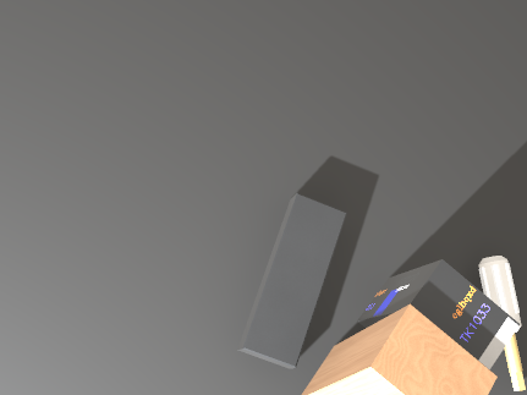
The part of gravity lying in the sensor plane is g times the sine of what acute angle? 16°
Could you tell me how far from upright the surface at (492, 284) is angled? 39°
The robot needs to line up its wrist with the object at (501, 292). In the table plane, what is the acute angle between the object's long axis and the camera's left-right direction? 80°
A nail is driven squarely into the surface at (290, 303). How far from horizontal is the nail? 90°
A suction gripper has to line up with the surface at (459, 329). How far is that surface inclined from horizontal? 0°
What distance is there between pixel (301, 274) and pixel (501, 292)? 11 centimeters
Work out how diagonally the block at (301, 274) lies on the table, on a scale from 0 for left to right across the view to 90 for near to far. 70°
